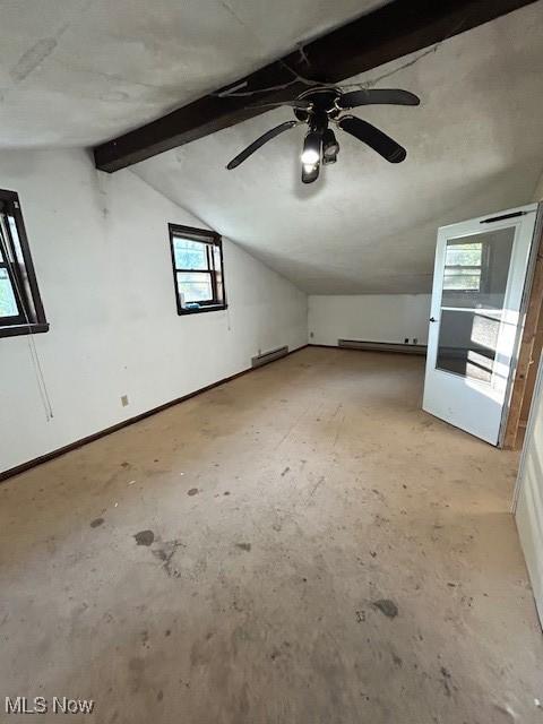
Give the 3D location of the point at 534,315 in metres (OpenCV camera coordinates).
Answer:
(1.87, -0.33, 2.20)

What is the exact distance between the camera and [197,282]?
3848 millimetres

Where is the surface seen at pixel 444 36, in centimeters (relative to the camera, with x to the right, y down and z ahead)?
(76, -143, 136)

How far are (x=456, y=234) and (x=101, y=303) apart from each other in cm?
317

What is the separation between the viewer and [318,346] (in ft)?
20.9

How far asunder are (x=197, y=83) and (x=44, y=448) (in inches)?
108

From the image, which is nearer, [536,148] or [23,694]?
[23,694]

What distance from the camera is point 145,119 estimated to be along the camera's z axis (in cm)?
207

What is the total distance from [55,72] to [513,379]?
10.5 ft

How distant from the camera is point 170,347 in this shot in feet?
11.4

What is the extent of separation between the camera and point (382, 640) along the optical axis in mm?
1205

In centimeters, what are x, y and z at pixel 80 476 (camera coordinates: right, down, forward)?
(-143, 86, 232)

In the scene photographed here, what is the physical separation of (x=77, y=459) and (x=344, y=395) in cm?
279

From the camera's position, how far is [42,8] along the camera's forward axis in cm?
91

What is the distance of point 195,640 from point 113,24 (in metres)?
2.26

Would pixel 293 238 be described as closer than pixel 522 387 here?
No

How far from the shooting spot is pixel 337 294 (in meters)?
5.97

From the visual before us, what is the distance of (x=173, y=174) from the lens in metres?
2.87

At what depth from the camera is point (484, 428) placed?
2.61 metres

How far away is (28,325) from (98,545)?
166 cm

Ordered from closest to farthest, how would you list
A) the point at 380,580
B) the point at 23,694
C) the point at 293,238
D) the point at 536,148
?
1. the point at 23,694
2. the point at 380,580
3. the point at 536,148
4. the point at 293,238

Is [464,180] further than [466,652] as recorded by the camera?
Yes

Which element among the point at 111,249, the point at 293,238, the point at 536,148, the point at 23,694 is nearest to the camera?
the point at 23,694
